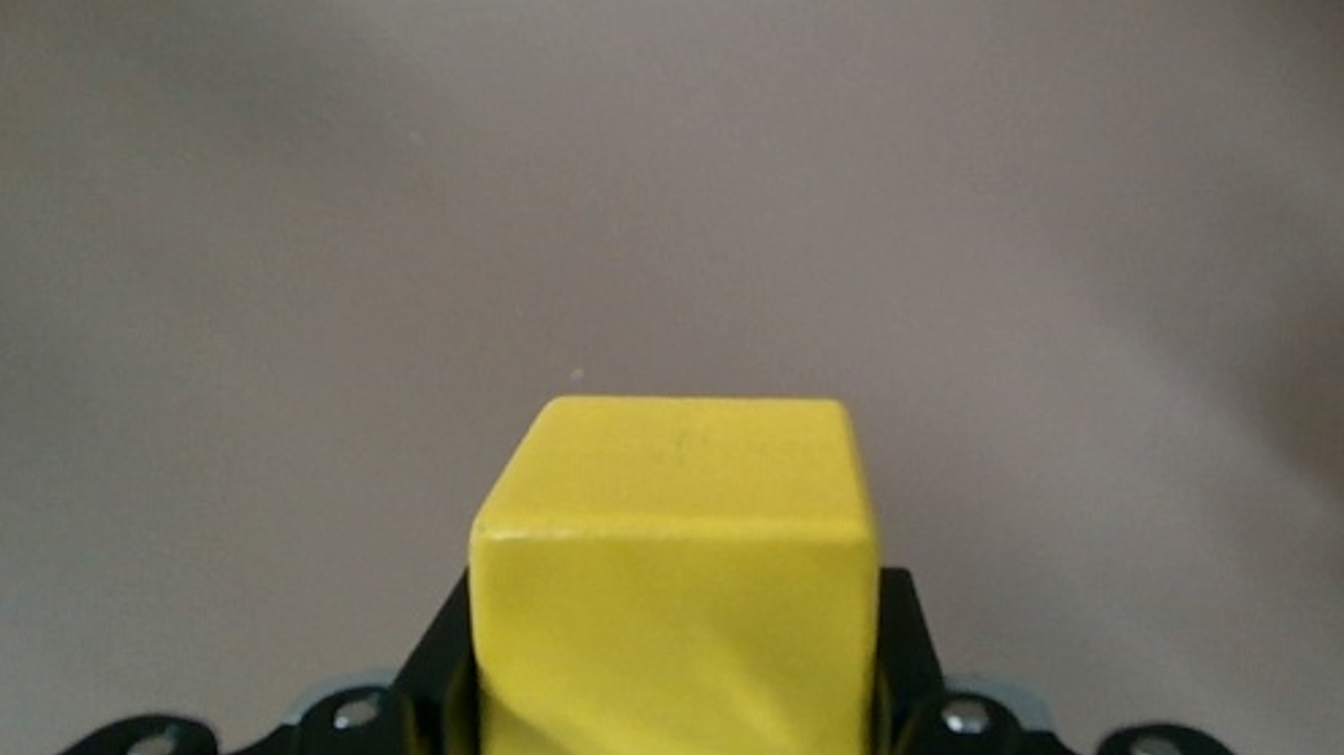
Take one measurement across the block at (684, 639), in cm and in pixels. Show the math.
Physical size ≈ 4.9 cm
Opposite edges: (473, 639), (875, 639)
Apparent size = 875 - 473 = 402 px
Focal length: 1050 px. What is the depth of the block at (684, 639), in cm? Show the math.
Depth = focal length × physical size / apparent size = 1050 × 4.9 / 402 = 12.8 cm
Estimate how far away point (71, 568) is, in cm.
49.8
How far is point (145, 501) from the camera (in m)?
0.493
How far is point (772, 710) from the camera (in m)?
0.129
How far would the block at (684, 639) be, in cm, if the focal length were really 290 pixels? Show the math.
Depth = focal length × physical size / apparent size = 290 × 4.9 / 402 = 3.5 cm
